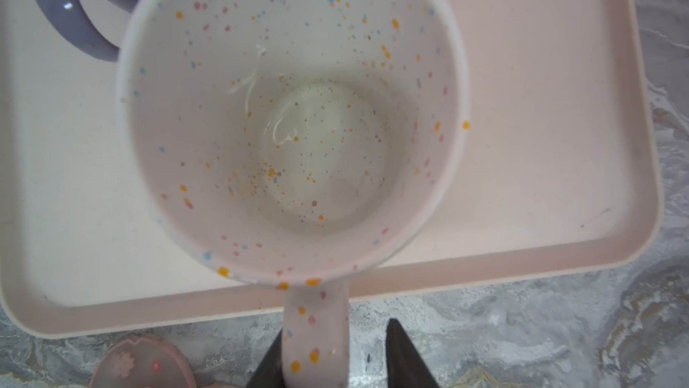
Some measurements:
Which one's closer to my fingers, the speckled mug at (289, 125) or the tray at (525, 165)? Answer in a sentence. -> The speckled mug is nearer.
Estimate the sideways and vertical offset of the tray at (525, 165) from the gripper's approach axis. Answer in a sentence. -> Aligning the claw with the tray at (525, 165) in the end effector's frame takes 113 mm to the right and 30 mm up.
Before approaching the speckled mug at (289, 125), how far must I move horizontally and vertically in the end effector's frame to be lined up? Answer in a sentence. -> You'd move 27 mm to the left and 52 mm up.
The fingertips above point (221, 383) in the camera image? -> Yes.
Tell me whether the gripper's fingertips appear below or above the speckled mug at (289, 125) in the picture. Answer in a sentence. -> In the picture, the gripper's fingertips are below the speckled mug at (289, 125).
